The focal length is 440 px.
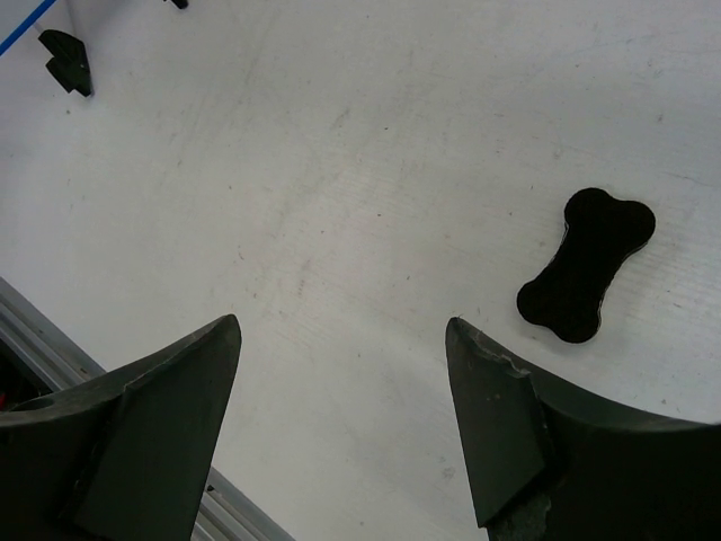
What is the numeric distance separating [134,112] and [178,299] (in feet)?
0.628

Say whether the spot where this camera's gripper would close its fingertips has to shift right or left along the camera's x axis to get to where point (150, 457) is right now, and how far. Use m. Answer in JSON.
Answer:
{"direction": "left", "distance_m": 0.035}

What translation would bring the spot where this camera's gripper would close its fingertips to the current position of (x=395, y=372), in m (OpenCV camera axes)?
(0.028, 0.042, 0.120)

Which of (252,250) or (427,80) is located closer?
(427,80)

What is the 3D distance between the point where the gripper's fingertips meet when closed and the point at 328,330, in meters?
0.147

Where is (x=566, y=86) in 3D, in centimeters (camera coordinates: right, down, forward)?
(11.0, -10.3, 23.5)

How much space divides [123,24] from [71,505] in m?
0.504

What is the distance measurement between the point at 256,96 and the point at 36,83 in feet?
1.144

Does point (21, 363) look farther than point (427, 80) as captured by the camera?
Yes

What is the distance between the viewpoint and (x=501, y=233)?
24.5 centimetres

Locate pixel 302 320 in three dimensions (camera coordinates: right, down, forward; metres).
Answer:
(-0.040, 0.030, 0.305)

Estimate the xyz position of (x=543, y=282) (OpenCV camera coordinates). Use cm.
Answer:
(8.9, 0.2, 21.5)

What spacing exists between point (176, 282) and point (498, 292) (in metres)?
0.263

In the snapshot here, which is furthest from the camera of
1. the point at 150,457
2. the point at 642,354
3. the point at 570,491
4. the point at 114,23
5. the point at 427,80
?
the point at 114,23

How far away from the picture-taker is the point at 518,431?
0.083 m

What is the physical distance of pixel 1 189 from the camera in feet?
1.744

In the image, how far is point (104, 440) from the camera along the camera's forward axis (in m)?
0.071

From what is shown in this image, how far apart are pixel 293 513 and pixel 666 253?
0.272 meters

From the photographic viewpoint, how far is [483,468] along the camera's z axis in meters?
0.106

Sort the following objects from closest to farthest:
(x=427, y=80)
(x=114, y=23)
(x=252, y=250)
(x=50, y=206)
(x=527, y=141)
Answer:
(x=527, y=141) < (x=427, y=80) < (x=252, y=250) < (x=114, y=23) < (x=50, y=206)

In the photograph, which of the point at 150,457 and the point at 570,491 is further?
the point at 150,457

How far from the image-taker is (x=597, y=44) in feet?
0.752

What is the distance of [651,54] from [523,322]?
14.8 cm

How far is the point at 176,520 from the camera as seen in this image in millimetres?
99

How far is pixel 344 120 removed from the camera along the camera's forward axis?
301 mm

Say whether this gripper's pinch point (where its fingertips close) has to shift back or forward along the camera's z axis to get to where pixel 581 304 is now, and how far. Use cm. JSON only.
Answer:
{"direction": "forward", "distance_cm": 5.7}

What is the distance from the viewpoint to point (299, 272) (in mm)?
310
